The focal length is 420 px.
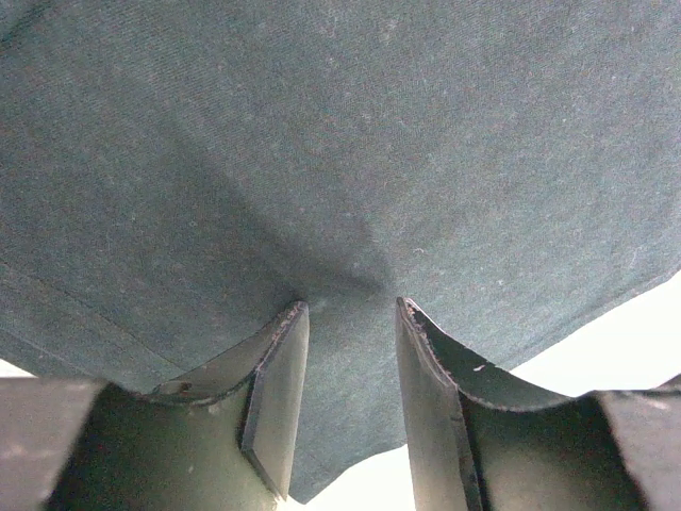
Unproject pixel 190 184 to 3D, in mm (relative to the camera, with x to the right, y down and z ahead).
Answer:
(-43, -20, 114)

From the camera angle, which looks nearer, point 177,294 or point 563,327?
point 177,294

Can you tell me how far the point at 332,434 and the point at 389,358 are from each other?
0.176 feet

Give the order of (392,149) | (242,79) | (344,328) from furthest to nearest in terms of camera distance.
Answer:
1. (344,328)
2. (392,149)
3. (242,79)

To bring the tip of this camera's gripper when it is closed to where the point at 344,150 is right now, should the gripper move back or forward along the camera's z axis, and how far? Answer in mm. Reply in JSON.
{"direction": "back", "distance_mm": 28}

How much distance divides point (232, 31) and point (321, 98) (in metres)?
0.03

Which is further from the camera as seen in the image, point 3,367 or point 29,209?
point 3,367

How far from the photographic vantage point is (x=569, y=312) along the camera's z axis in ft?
0.65

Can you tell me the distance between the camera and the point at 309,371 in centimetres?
16.9

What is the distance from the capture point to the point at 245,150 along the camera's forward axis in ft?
0.37

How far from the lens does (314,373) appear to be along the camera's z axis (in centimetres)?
17.1

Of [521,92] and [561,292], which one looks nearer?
[521,92]

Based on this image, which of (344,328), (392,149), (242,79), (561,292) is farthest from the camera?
(561,292)

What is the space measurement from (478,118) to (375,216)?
0.143ft

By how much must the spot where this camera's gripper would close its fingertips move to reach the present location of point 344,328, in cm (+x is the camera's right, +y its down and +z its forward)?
(-0.2, 0.9, 1.2)

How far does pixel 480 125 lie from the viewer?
12.8 centimetres

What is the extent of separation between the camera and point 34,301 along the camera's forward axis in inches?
4.75

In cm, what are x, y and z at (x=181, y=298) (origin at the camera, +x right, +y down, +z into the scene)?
(-5.3, 1.4, 13.4)

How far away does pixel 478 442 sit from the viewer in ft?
0.17

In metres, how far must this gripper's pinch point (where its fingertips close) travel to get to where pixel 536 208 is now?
0.08

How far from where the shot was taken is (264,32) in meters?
0.10

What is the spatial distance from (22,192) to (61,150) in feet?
0.05

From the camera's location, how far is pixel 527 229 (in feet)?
0.52

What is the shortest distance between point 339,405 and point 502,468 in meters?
0.14

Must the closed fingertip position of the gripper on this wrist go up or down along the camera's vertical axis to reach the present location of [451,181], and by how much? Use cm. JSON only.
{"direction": "up", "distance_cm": 4.4}

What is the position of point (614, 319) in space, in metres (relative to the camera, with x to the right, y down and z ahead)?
(0.138, 0.033, 0.212)

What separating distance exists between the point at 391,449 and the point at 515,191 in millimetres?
153
